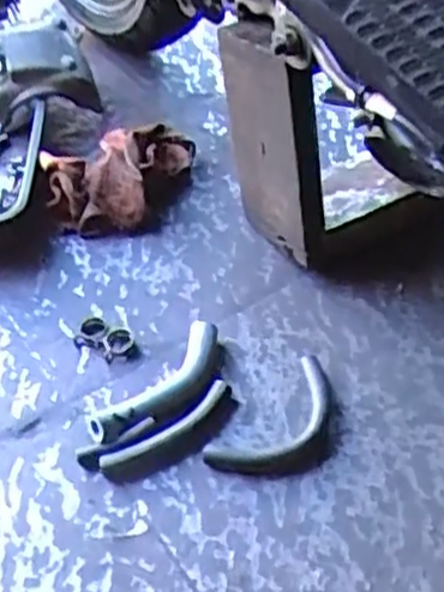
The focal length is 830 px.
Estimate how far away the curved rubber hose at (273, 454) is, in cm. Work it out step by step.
Edges: (209, 465), (319, 363)
Real size ≈ 11.7 cm
Size in the image = √((319 - 209)² + (465 - 363)²) = 150 px
Depth = focal length × real size / size in the image = 830 × 11.7 / 150 = 64.7 cm
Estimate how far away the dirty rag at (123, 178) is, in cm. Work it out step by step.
Edges: (48, 185), (194, 157)
Real size ≈ 15.6 cm
Size in the image = √((194 - 48)² + (185 - 157)²) = 149 px
Depth = focal length × real size / size in the image = 830 × 15.6 / 149 = 86.9 cm
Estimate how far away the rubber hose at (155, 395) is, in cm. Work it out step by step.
Edges: (94, 441), (217, 330)
Real size ≈ 13.4 cm
Size in the image = √((217 - 94)² + (441 - 330)²) = 166 px
Depth = focal length × real size / size in the image = 830 × 13.4 / 166 = 67.0 cm
